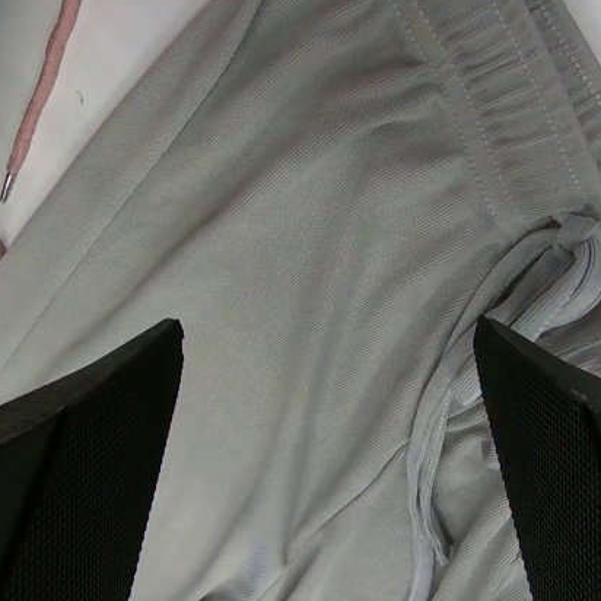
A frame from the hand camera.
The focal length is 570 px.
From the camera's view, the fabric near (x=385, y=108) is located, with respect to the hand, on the right.
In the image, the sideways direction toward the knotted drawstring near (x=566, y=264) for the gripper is right.
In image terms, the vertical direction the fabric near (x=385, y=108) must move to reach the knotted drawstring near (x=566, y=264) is down.
